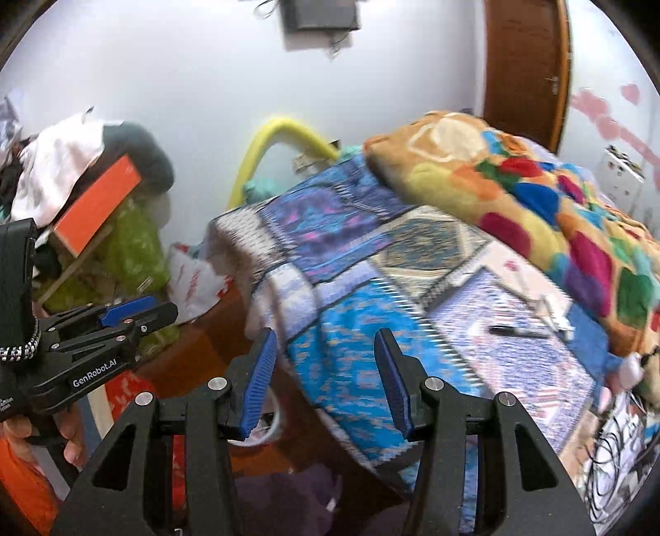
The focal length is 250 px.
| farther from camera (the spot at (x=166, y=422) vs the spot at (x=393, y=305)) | The spot at (x=393, y=305) |
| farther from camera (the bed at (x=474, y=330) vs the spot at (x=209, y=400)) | The bed at (x=474, y=330) |
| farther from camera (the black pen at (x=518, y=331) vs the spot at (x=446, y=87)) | The spot at (x=446, y=87) |
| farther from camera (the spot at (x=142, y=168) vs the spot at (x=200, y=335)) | The spot at (x=200, y=335) |
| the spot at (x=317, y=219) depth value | 511 millimetres |
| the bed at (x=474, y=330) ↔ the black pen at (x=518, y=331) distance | 82 millimetres |
